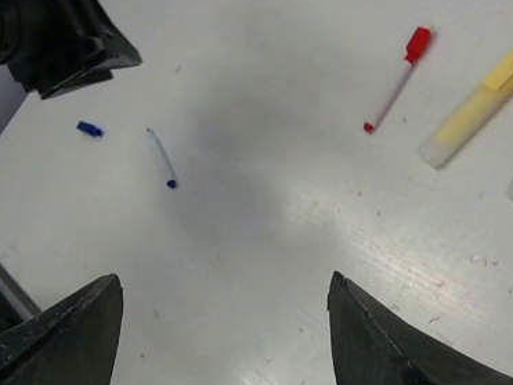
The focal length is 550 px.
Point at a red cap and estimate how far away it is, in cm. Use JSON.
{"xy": [422, 36], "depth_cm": 48.2}
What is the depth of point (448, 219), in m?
0.430
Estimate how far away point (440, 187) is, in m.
0.442
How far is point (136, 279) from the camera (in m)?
0.556
